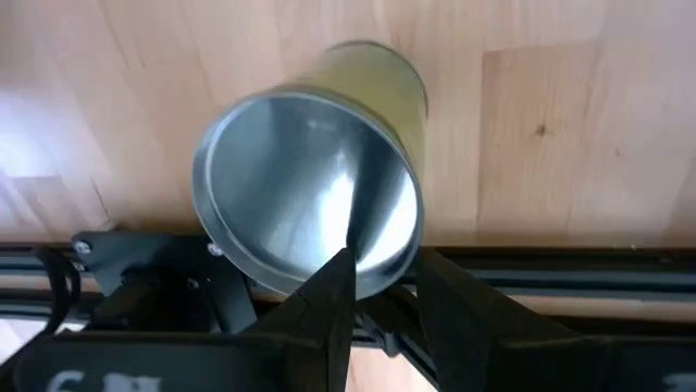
Q: Work out how far pixel <263, 257> is from the camera's viewpoint. Answer in a sentence.
A: Its depth is about 12.3 cm.
Q: What depth would a depth sensor at the camera report for pixel <8, 221>? Tell me briefly.
A: Roughly 27.8 cm from the viewpoint.
Q: How far apart, point to point, are pixel <551, 121> and pixel <263, 257>? Tell me briefly.
A: Roughly 14.8 cm in a straight line.
